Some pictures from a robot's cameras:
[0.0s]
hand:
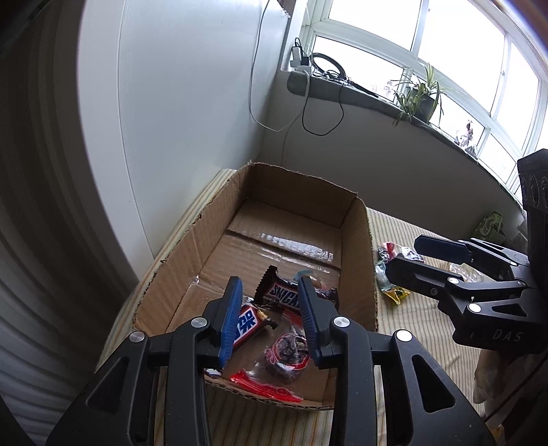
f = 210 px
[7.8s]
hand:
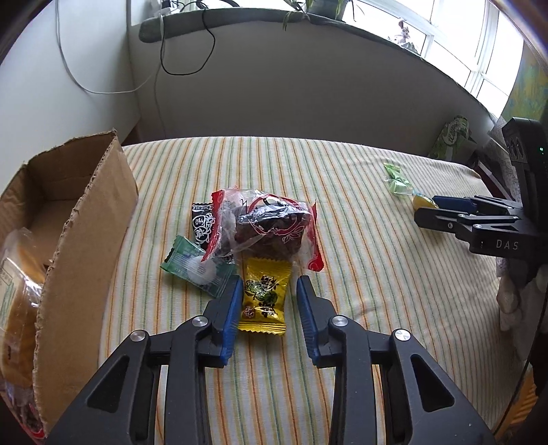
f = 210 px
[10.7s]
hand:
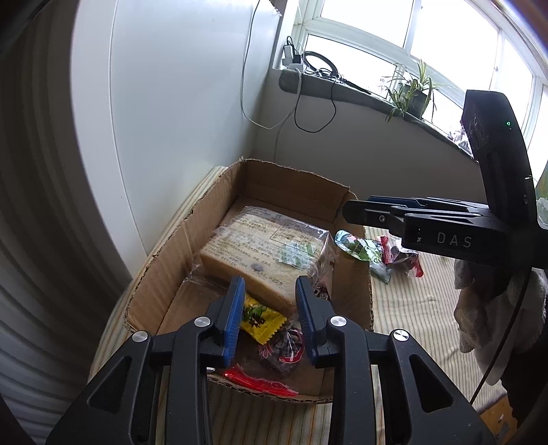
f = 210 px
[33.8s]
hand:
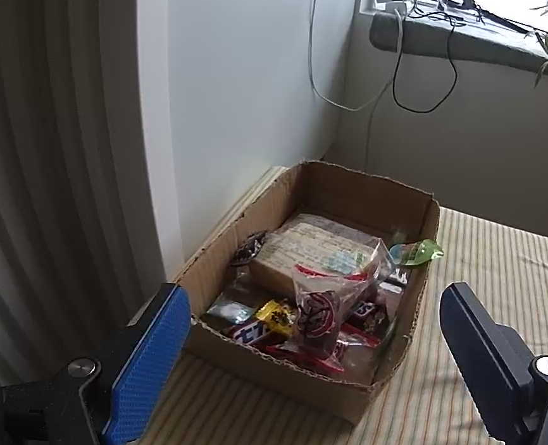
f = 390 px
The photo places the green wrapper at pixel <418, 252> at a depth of 330 millimetres.
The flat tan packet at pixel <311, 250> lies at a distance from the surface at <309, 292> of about 70 millimetres.
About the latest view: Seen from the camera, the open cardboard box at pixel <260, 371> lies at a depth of 262 millimetres.
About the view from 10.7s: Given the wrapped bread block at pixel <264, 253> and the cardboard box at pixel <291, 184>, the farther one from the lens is the cardboard box.
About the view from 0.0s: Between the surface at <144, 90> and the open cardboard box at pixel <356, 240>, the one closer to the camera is the surface at <144, 90>.
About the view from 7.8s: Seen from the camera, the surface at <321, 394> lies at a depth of 89 millimetres.
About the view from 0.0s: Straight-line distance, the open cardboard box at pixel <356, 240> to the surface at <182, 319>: 211 millimetres.
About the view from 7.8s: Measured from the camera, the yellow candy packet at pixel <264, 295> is 110 millimetres away.
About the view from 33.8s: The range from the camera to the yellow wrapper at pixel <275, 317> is 300 millimetres.
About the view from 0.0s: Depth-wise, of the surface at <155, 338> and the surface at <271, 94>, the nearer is the surface at <155, 338>.
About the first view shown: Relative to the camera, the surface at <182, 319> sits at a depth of 168 millimetres.
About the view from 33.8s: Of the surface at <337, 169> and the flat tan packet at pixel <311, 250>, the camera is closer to the flat tan packet at pixel <311, 250>.
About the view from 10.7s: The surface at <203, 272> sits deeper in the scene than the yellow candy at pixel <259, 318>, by 53 millimetres.
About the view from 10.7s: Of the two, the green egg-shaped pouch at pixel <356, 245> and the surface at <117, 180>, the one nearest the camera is the surface at <117, 180>.
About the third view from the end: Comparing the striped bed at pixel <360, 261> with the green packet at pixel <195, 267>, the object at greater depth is the striped bed.
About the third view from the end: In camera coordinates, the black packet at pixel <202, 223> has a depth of 138 millimetres.
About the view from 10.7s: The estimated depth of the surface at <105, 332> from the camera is 139 millimetres.
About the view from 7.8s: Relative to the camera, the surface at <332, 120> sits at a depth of 577 millimetres.
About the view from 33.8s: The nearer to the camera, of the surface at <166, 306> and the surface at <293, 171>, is the surface at <166, 306>.
